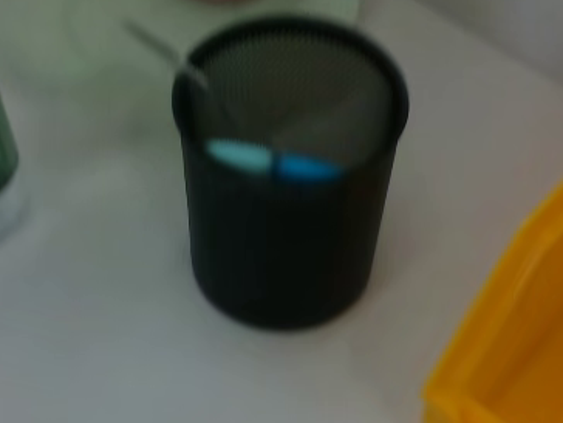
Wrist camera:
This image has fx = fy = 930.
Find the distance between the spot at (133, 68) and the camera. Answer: 482 mm
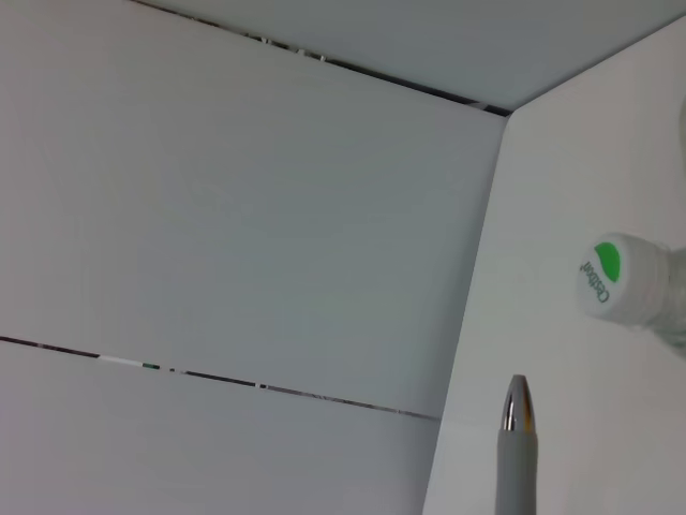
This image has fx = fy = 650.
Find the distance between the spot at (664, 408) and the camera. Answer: 447 mm
